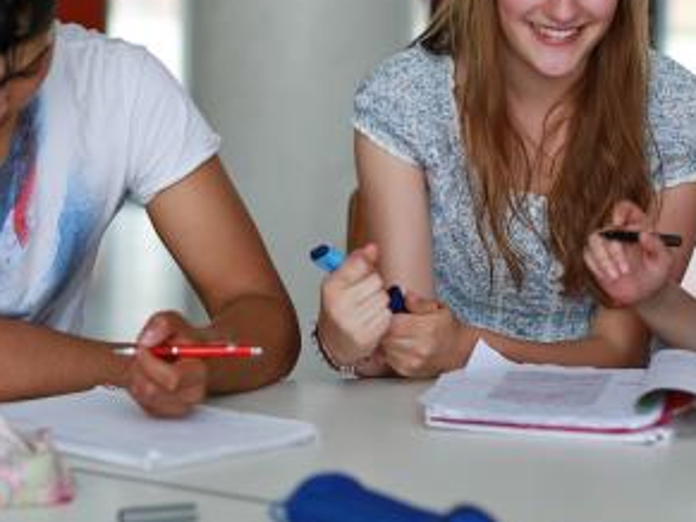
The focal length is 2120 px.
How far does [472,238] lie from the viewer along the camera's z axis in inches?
114

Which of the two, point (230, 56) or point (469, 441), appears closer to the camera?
point (469, 441)

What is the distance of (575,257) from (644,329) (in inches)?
6.2

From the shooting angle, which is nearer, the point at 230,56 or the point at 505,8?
the point at 505,8

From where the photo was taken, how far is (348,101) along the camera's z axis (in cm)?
542

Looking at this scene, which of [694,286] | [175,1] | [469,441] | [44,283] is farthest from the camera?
[175,1]

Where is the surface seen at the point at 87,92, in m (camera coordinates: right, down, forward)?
(-0.33, -0.21, 2.67)

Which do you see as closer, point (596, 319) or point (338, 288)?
point (338, 288)

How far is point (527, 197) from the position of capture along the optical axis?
287 centimetres

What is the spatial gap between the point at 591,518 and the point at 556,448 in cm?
27

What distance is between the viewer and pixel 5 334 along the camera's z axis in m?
2.36

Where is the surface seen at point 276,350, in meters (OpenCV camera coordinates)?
(-0.09, 0.11, 2.52)

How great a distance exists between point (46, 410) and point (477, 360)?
53 centimetres

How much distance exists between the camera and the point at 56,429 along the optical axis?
2.11 meters

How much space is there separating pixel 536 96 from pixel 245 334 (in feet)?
2.04

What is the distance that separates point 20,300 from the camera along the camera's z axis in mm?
2604

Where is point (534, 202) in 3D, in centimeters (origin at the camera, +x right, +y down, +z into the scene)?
(25, -8, 287)

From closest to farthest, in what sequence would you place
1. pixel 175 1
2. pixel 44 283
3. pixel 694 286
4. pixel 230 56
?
pixel 44 283
pixel 230 56
pixel 694 286
pixel 175 1

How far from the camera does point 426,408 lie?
7.27 feet

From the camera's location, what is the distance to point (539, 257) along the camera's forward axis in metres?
2.88

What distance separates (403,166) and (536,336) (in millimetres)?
309

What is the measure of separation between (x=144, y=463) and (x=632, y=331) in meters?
0.92

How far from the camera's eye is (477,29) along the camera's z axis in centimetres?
285
